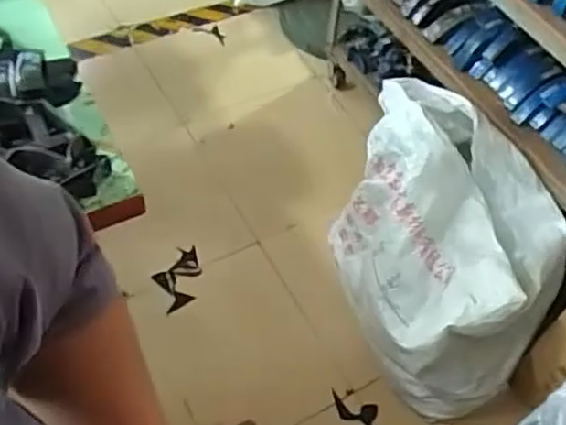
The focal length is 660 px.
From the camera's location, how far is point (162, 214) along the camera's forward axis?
1.81 metres

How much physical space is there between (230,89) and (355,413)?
112.1cm

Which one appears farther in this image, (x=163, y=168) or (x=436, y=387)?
(x=163, y=168)

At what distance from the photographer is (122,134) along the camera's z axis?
1800mm

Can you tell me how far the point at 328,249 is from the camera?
1788 millimetres

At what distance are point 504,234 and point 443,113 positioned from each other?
341mm

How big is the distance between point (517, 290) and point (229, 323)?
0.81 m

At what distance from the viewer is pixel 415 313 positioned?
1.42 meters

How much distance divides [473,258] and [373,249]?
220mm

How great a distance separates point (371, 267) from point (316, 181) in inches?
17.93

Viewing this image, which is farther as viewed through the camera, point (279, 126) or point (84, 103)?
point (279, 126)

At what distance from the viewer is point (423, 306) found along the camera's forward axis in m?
1.41

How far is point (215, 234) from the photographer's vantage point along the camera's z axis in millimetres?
1815

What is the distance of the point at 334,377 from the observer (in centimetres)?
178.1

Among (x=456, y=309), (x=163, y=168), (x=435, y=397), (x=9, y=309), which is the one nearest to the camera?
(x=9, y=309)

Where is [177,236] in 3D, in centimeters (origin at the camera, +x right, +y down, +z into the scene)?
(-28.5, 6.6, 179.9)

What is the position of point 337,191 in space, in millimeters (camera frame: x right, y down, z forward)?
(153, -57, 1831)

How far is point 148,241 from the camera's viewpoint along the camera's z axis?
1.77 meters

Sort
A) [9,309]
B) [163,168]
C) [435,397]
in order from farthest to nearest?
[163,168] > [435,397] > [9,309]

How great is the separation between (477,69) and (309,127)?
53.7cm

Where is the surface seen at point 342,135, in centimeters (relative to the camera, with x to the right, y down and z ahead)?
(17.9, -23.2, 198.3)

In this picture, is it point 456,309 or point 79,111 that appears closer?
point 79,111

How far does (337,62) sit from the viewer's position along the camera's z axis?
6.835ft
